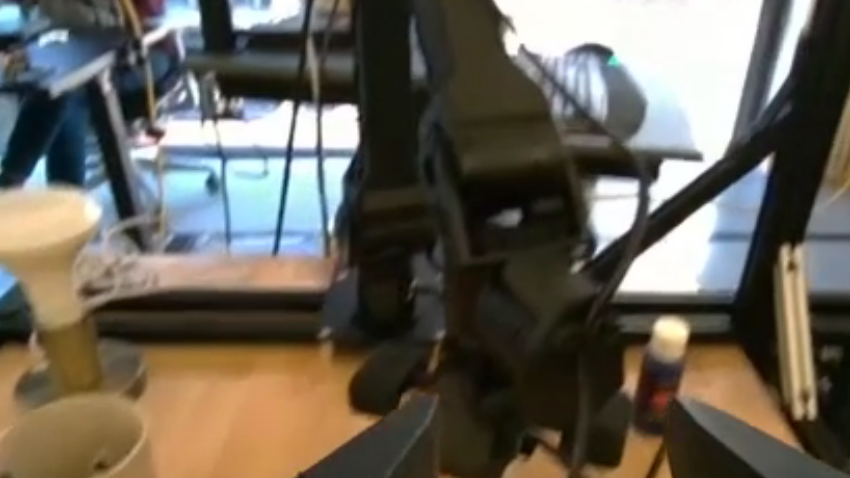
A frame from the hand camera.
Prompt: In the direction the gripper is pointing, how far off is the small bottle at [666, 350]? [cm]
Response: 38 centimetres along the approach axis.

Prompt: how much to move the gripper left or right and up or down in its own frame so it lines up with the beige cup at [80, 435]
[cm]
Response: Move the gripper 26 centimetres left and 16 centimetres down.

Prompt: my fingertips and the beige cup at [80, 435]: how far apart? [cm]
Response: It's 40 centimetres.

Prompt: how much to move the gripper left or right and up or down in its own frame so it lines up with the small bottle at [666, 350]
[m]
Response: Move 0.12 metres right and 0.15 metres down.

